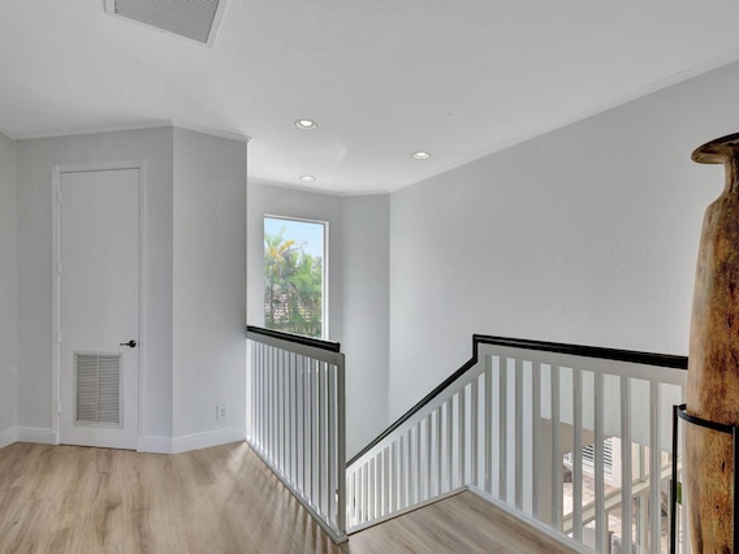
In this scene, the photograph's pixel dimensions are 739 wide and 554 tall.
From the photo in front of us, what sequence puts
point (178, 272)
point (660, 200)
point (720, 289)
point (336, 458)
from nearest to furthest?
1. point (720, 289)
2. point (336, 458)
3. point (660, 200)
4. point (178, 272)

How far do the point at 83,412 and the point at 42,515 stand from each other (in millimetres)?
1136

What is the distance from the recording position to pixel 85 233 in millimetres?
3348

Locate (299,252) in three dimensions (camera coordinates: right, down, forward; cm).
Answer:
(-90, -31, 555)

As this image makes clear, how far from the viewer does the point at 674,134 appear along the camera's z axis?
8.38ft

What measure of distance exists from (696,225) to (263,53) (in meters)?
2.64

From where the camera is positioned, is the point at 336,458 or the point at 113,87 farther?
the point at 113,87

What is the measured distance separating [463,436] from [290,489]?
110cm

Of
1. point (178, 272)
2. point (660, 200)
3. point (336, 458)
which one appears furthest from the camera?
point (178, 272)

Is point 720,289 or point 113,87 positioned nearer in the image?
point 720,289

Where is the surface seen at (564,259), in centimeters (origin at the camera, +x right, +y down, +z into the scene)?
(151, -14, 325)

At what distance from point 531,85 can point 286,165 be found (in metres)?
2.57

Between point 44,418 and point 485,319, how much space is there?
12.2 feet

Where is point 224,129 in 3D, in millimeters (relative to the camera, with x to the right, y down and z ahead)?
(-1131, -1155, 3372)

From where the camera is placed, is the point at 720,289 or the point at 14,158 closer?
the point at 720,289

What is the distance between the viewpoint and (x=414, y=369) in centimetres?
509

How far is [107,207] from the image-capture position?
3.33 meters

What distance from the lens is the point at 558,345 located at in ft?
6.43

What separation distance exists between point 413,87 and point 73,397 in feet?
11.0

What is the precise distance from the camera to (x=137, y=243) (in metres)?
3.29

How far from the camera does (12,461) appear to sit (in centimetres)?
301

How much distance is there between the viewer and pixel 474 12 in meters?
1.94

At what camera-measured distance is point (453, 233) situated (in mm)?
4462
